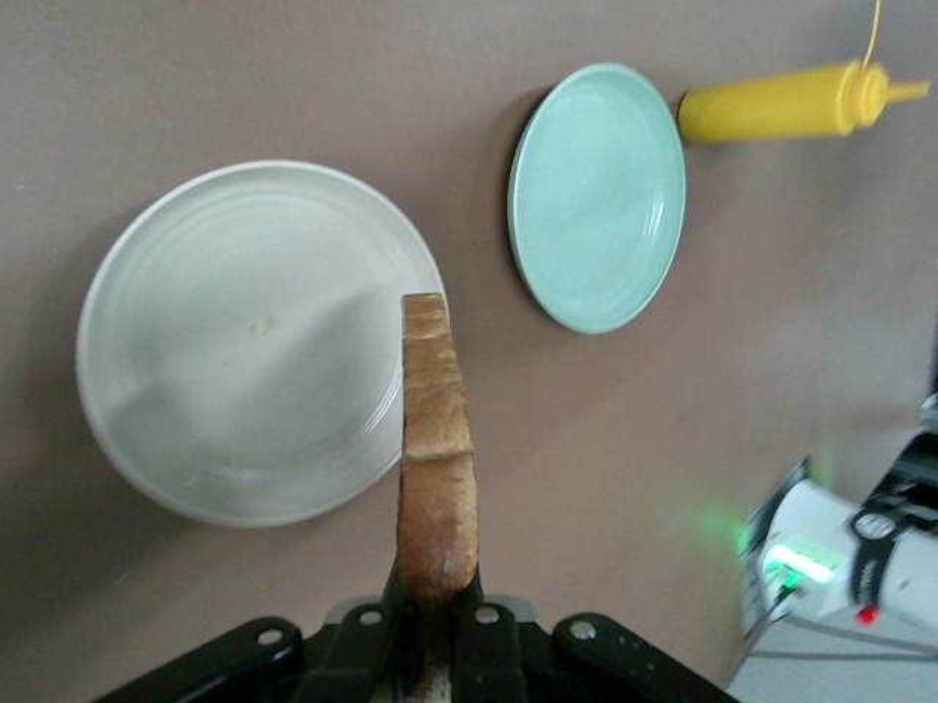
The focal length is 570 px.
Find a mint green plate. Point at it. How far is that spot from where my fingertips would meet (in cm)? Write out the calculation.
Where the fingertips would meet: pixel (438, 572), depth ≈ 16.4 cm
Mint green plate: pixel (597, 172), depth ≈ 44.6 cm
Forward = object depth − fingertip depth = 44.6 − 16.4 = 28.2 cm
Right of the fingertips ≈ 10.7 cm
Down from the fingertips ≈ -20.9 cm
Straight-line distance = √(forward² + right² + down²) = √(28.2² + 10.7² + (-20.9)²) = 36.7 cm
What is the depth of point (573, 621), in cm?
11.2
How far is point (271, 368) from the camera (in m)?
0.316
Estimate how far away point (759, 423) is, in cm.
73.7
